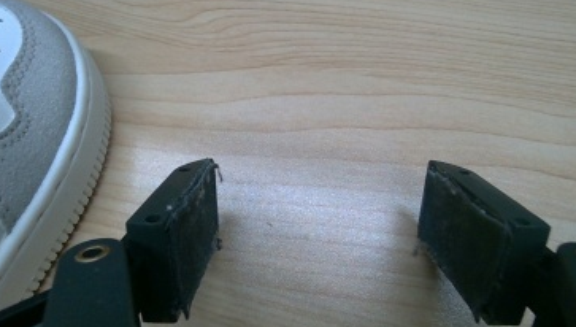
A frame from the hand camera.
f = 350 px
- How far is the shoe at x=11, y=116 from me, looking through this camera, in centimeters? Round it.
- 9 cm
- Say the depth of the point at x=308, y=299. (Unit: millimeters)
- 95 mm
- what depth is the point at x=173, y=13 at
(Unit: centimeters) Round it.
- 16 cm
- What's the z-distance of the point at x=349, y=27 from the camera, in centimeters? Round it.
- 15 cm
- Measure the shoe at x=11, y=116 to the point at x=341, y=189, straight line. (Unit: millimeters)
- 95 mm
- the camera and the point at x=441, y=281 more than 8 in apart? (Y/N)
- N
